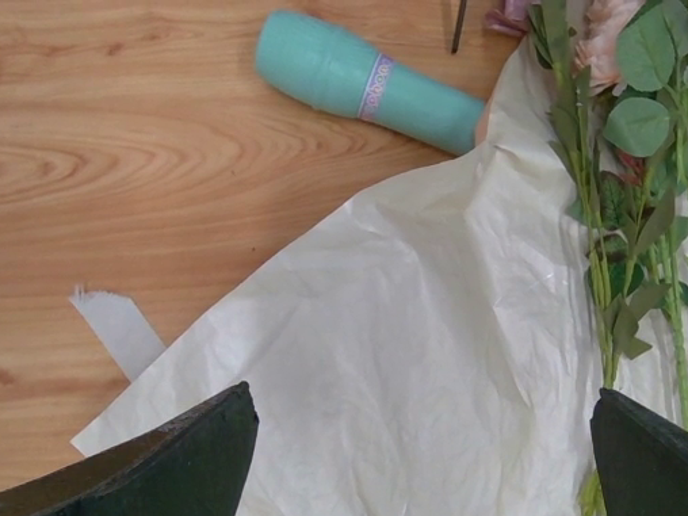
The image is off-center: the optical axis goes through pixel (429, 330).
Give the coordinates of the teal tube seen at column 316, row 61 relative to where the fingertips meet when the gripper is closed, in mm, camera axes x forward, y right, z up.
(157, -58, 159)
